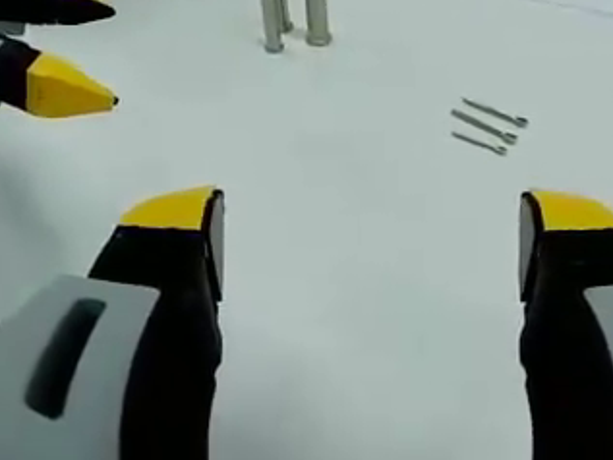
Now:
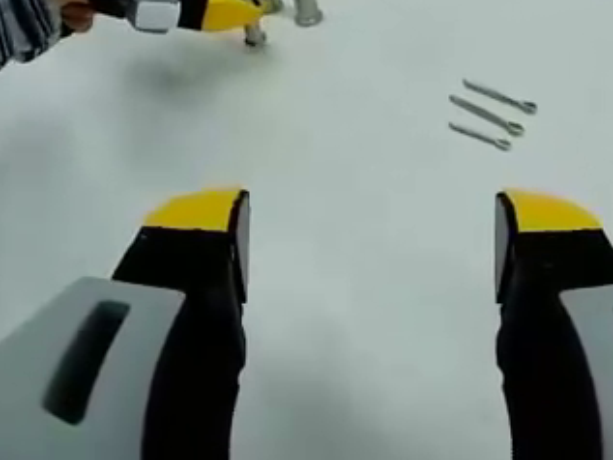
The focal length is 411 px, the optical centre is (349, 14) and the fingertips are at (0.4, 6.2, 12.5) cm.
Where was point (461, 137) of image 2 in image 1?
[463, 144]
